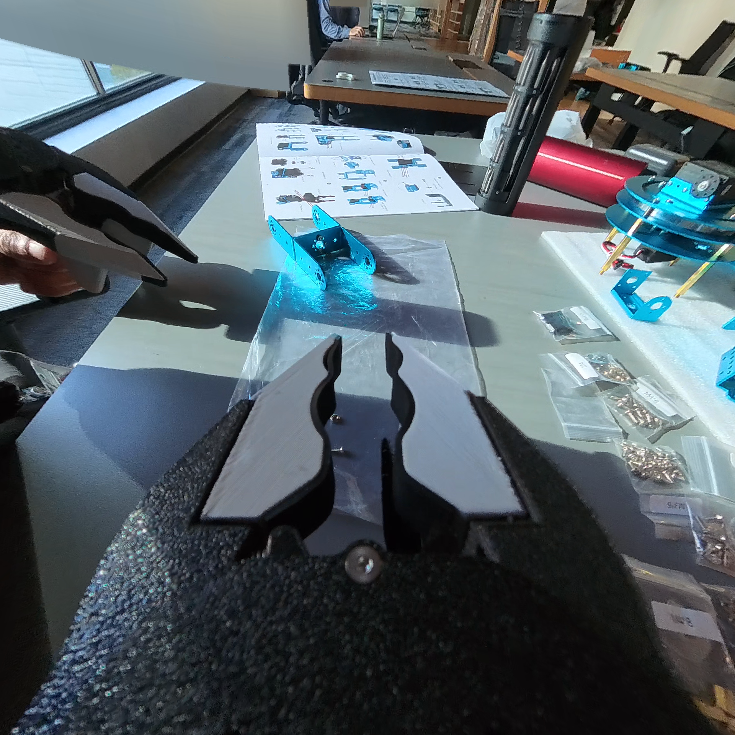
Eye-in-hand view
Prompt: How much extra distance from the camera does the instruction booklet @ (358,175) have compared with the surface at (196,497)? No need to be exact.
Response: ~405 millimeters

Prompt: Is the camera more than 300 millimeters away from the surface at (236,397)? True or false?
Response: false

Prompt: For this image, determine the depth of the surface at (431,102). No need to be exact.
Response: ~908 millimeters

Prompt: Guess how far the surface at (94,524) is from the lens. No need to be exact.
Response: ~157 millimeters

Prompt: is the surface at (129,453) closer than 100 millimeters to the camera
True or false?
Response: false

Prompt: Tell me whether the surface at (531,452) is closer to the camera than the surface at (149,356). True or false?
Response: true

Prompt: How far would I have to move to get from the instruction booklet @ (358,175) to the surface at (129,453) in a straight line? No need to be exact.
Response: ~467 millimeters

